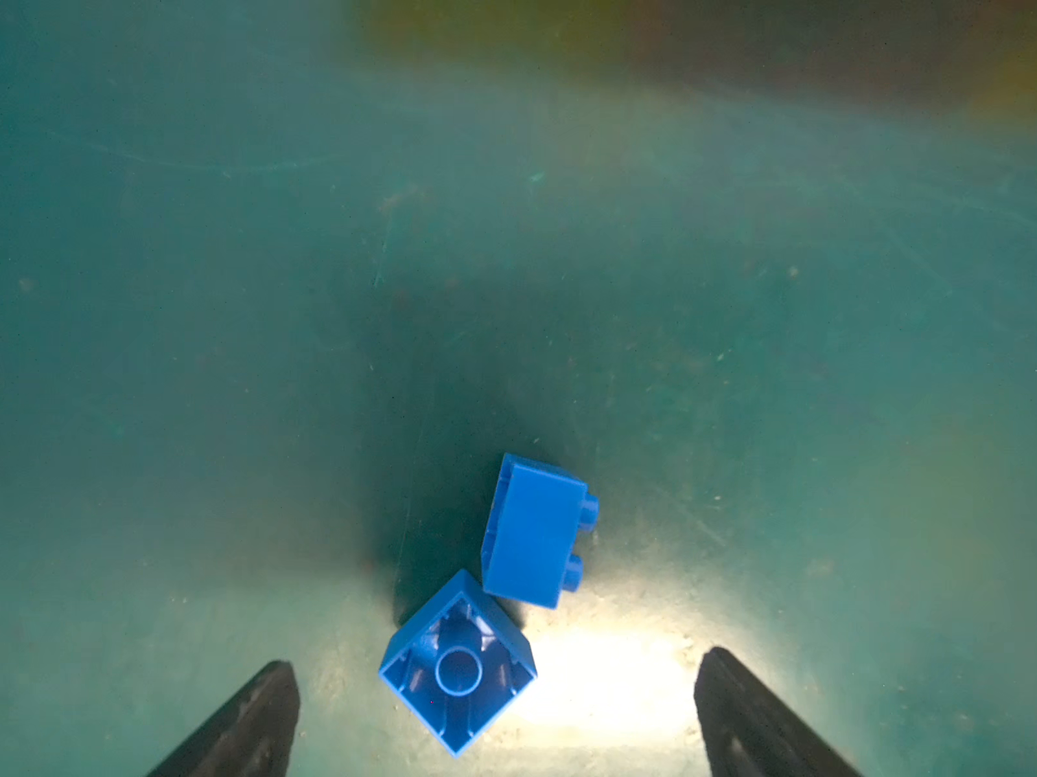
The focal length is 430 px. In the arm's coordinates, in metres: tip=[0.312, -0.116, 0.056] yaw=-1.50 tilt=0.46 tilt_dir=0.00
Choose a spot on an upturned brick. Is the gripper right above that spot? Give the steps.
Upturned brick: at (458, 665)
Spot straight below the gripper: (480, 610)
Offset right in the picture ≈ -0.006 m
Offset up in the picture ≈ -0.015 m
Picture right, in the arm's axes = (cos(yaw), sin(yaw)) = (cos(-1.50), sin(-1.50)) = (0.071, -0.997)
Picture up, in the arm's axes = (-sin(yaw), cos(yaw)) = (0.997, 0.071)
Move = offset right × picture right + offset up × picture up = -0.006 × (0.071, -0.997) + (-0.015) × (0.997, 0.071) = (-0.015, 0.005) m
Target = tip + move = (0.312, -0.116) + (-0.015, 0.005) = (0.297, -0.111) m
Distance to move = √((-0.015)² + 0.005²) = 0.016 m
Lined up (within 0.02 m)? 0.016 < 0.02, so yes
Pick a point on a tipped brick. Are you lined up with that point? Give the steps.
Tipped brick: at (529, 532)
Spot straight below the gripper: (480, 610)
Offset right in the picture ≈ 0.012 m
Offset up in the picture ≈ 0.024 m
Picture right, in the arm's axes = (cos(yaw), sin(yaw)) = (cos(-1.50), sin(-1.50)) = (0.071, -0.997)
Picture up, in the arm's axes = (-sin(yaw), cos(yaw)) = (0.997, 0.071)
Move = offset right × picture right + offset up × picture up = 0.012 × (0.071, -0.997) + 0.024 × (0.997, 0.071) = (0.025, -0.010) m
Target = tip + move = (0.312, -0.116) + (0.025, -0.010) = (0.337, -0.126) m
Distance to move = √(0.025² + (-0.010)²) = 0.027 m
Lined up (within 0.02 m)? 0.027 ≥ 0.02, so no
